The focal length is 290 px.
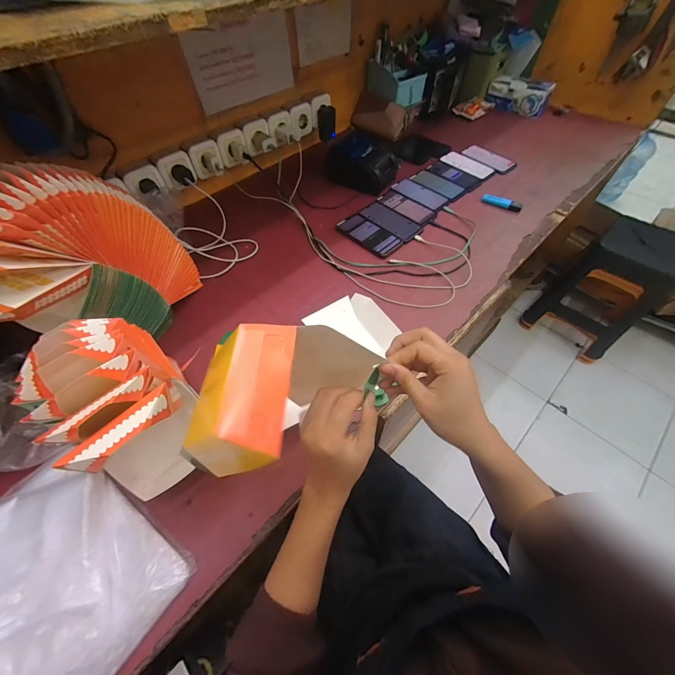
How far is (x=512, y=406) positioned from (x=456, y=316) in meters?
1.042

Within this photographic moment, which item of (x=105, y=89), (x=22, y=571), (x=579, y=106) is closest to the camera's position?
(x=22, y=571)

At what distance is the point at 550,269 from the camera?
162.4cm

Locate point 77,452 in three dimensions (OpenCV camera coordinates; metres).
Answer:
(-0.231, 0.102, 0.258)

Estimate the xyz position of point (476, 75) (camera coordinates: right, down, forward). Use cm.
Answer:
(53.9, -101.7, 112.8)

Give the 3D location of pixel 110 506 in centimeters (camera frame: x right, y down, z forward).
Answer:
(-32.7, 24.4, 41.9)

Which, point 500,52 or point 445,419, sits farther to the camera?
point 500,52

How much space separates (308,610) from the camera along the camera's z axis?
28.2cm

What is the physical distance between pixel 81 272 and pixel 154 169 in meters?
0.456

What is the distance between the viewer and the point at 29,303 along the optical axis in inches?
14.03

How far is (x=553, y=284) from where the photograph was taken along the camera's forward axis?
156.7 centimetres

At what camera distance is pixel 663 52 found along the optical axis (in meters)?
0.936

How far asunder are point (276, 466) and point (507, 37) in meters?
1.635

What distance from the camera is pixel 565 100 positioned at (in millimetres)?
1201

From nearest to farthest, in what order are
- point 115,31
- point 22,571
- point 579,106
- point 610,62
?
1. point 115,31
2. point 22,571
3. point 610,62
4. point 579,106

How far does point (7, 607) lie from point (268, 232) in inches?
30.41

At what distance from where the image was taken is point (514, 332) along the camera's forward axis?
5.228 feet

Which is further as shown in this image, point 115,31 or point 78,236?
point 78,236

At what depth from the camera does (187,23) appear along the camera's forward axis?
34.7 cm

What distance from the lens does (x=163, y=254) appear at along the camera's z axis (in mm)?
541

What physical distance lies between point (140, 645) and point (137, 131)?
951mm

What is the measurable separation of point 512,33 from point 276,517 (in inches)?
66.79

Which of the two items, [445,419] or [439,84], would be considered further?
[439,84]
